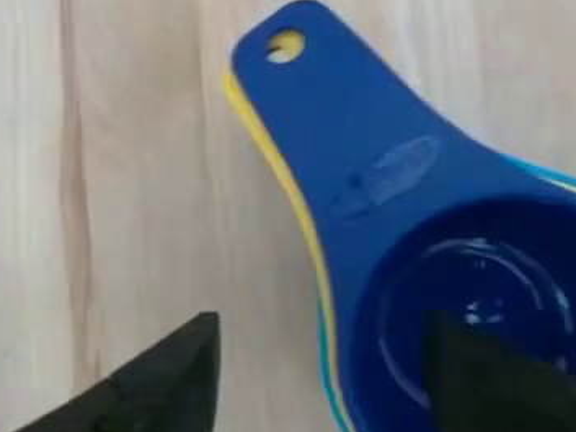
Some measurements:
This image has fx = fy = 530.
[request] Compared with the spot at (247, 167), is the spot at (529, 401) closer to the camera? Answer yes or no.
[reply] yes
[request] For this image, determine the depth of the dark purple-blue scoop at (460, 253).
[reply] 14.6 cm
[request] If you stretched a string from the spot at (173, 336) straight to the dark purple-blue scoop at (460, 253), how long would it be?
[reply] 8.9 cm
